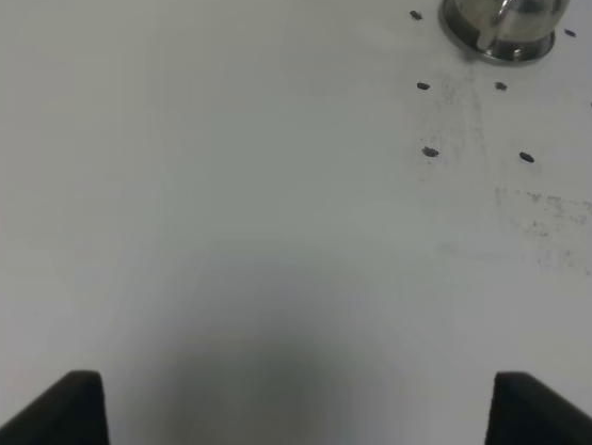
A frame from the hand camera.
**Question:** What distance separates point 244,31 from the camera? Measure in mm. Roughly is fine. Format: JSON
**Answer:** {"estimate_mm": 492}

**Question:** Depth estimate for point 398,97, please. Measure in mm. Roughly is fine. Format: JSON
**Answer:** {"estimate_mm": 478}

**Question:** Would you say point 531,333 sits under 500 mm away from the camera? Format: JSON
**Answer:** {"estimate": true}

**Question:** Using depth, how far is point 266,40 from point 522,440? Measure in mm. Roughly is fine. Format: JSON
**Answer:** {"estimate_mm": 434}

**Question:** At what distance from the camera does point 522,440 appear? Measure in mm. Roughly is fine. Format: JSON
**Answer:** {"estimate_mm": 94}

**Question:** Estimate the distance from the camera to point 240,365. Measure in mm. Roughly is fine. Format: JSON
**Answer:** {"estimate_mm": 338}

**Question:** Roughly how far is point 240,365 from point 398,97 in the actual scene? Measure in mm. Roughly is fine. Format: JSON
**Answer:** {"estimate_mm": 241}

